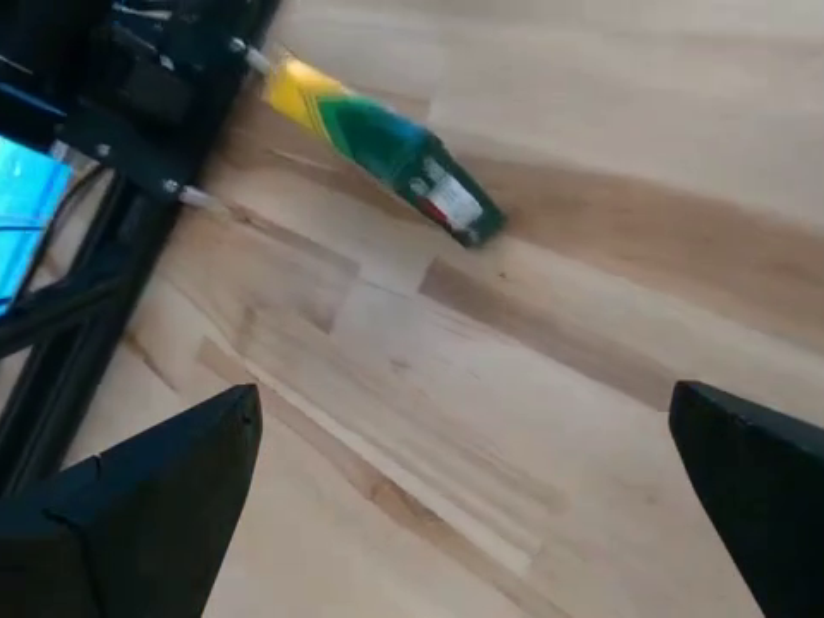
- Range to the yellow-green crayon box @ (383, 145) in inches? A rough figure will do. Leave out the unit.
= 9
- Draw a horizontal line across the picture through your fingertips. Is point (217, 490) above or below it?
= below
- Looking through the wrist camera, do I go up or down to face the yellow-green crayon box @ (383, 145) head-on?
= up
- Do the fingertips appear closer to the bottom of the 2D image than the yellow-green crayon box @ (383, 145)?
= yes
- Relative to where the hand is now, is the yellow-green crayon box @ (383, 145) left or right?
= left
